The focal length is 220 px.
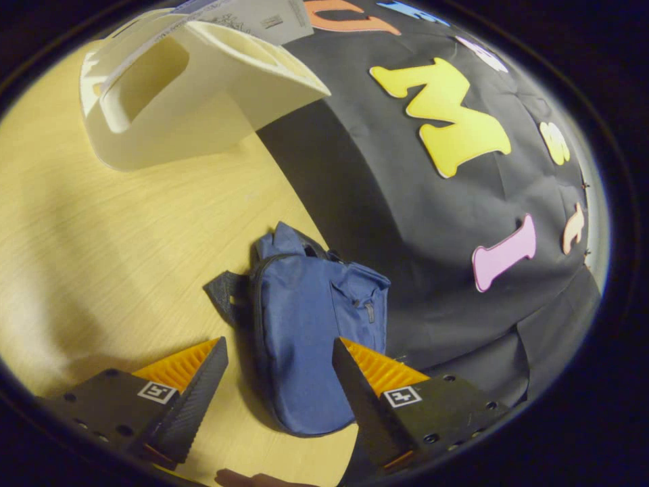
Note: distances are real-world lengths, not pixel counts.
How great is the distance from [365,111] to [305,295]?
0.455 metres

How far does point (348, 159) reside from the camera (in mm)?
455

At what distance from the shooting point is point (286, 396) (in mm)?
132

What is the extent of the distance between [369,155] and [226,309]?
449mm

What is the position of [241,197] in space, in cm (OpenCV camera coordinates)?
(-11.0, -7.2, 27.2)

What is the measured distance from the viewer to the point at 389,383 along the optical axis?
8.1cm

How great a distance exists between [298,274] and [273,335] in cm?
8.8

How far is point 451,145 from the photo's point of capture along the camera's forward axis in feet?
1.408

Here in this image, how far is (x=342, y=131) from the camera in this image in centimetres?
42.4

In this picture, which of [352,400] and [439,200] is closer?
[352,400]

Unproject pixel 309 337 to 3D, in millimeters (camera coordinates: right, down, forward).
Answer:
(-11, 105, 196)

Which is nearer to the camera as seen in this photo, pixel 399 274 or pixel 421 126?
pixel 421 126

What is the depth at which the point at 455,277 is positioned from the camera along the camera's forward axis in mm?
543

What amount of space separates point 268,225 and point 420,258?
1.389ft

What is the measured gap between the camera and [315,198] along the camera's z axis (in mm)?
506

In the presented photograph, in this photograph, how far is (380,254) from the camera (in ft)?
1.823

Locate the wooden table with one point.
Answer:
(74, 237)
